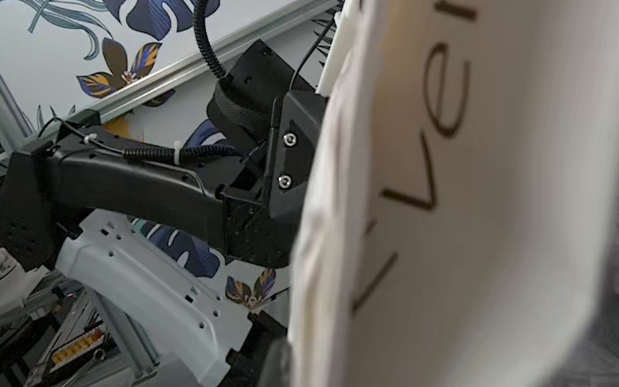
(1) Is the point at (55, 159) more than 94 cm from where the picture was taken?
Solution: no
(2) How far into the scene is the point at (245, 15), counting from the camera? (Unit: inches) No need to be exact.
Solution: It's 27 in away.
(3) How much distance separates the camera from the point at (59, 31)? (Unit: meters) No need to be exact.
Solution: It's roughly 0.69 m from the lens.
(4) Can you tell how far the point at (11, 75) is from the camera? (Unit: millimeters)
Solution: Around 709 mm.
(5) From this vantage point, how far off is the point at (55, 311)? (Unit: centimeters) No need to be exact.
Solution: Maybe 132 cm.
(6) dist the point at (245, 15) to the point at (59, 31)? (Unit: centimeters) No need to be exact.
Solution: Roughly 27 cm.
